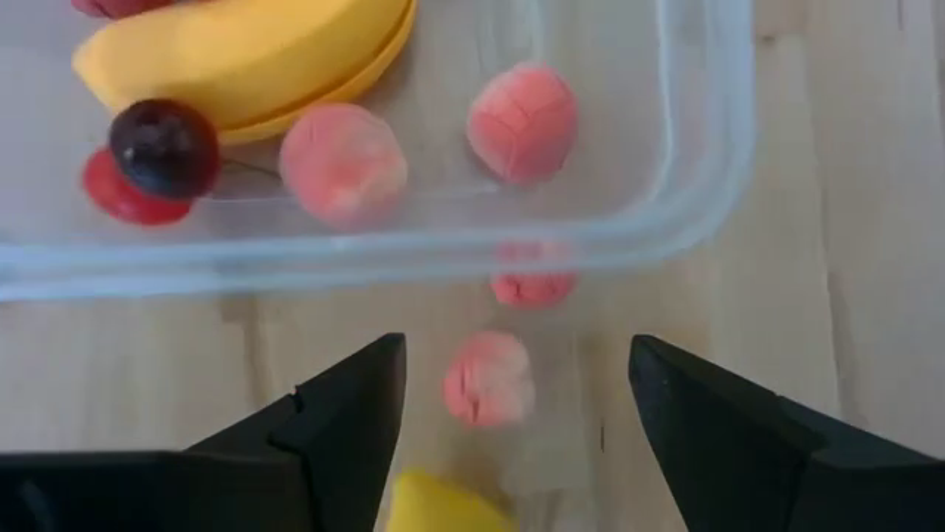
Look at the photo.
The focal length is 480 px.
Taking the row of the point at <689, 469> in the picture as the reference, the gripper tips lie above it.
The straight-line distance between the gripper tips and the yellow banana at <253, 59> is 9.3 cm.
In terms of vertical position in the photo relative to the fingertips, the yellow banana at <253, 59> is further up.
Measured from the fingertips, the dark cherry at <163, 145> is 9.5 cm away.
